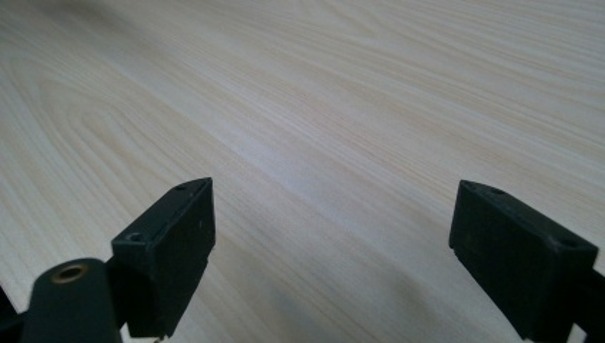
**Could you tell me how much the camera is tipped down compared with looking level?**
55 degrees

